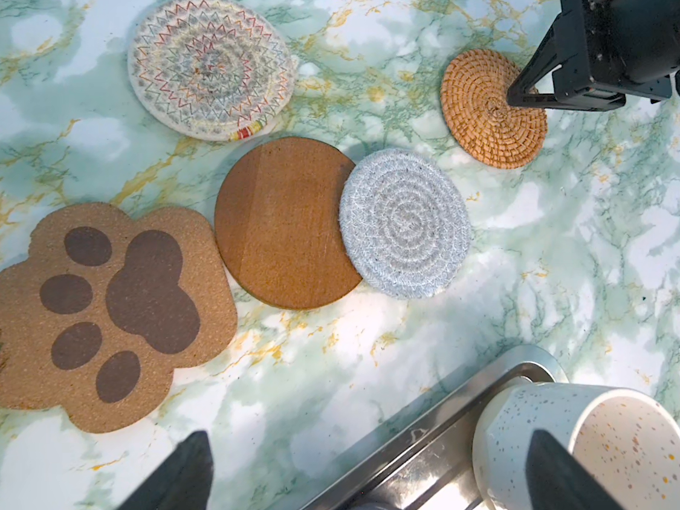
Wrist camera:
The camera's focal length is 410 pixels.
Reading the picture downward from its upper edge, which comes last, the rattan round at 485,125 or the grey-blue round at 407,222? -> the grey-blue round
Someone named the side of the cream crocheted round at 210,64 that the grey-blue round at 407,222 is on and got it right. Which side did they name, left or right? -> right
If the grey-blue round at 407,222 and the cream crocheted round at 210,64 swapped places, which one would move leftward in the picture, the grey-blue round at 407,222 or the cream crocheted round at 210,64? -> the grey-blue round
